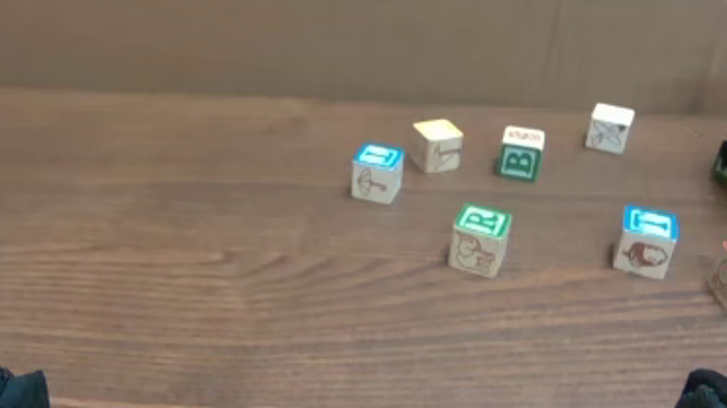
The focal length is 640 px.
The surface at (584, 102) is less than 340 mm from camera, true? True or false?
False.
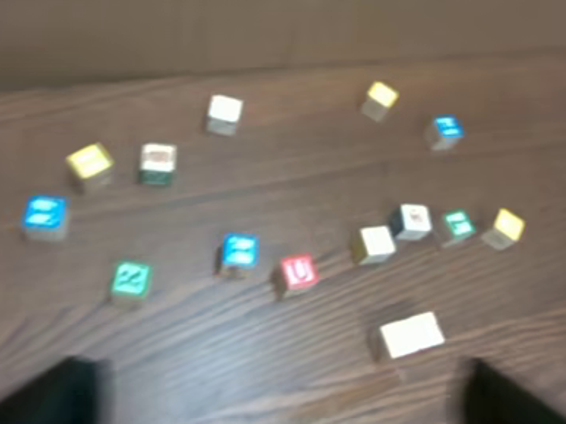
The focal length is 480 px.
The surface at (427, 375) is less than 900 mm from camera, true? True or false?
True.
